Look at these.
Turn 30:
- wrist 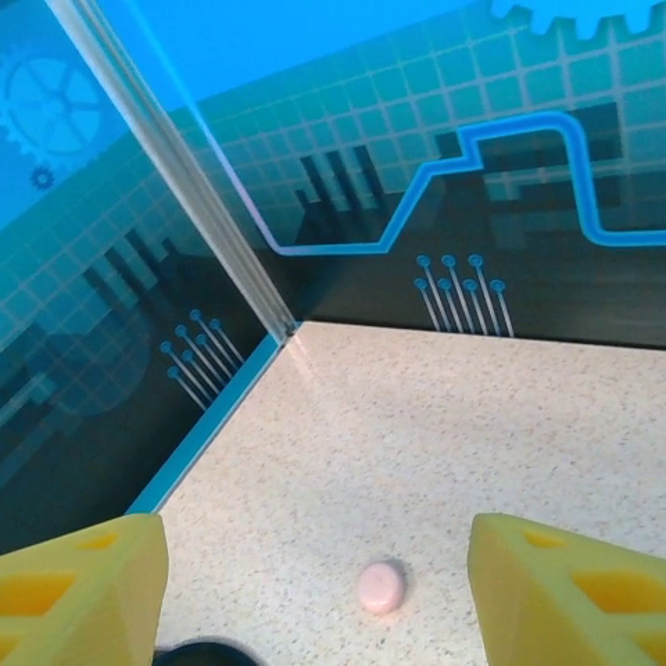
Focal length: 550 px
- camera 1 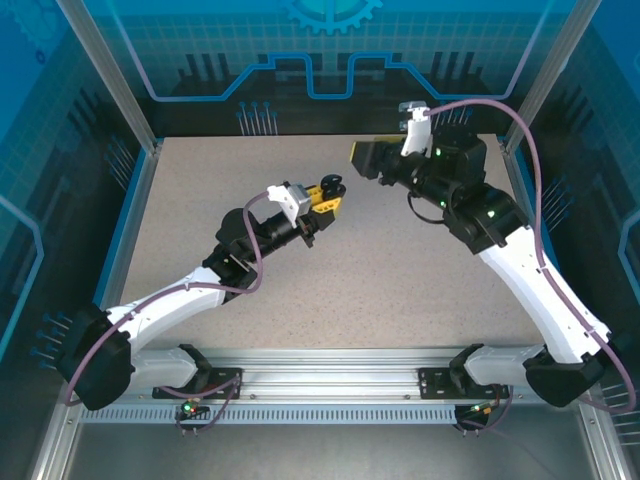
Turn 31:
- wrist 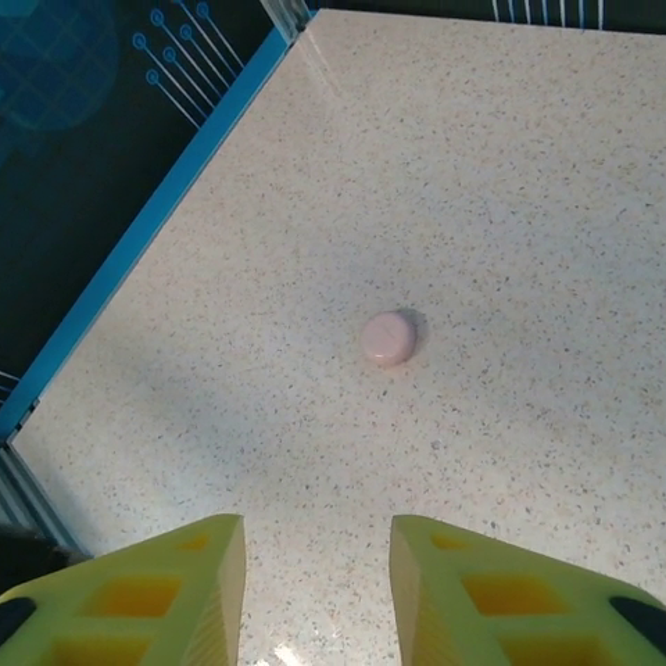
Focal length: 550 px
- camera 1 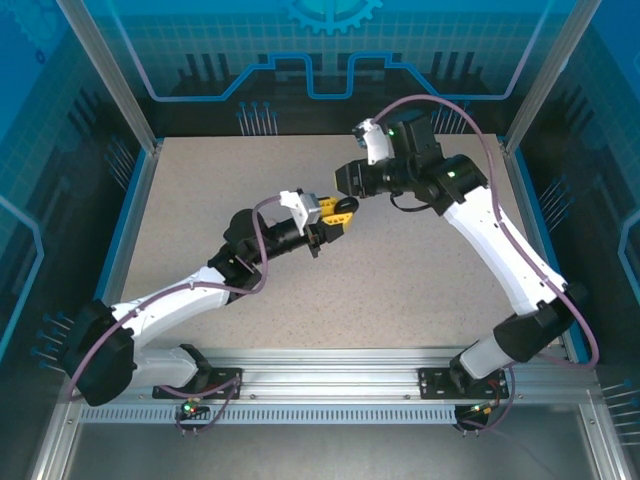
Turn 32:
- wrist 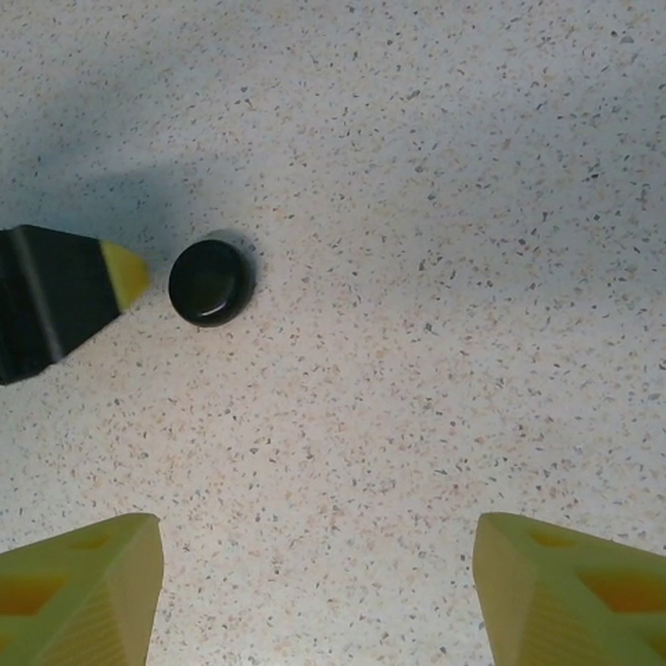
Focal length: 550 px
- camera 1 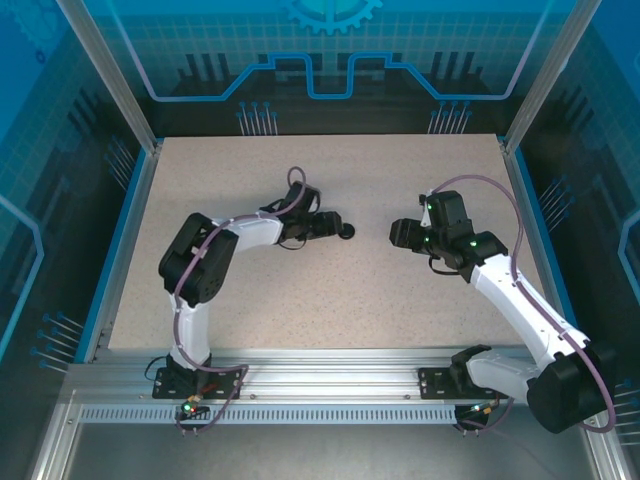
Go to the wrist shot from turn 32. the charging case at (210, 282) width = 4.8 cm
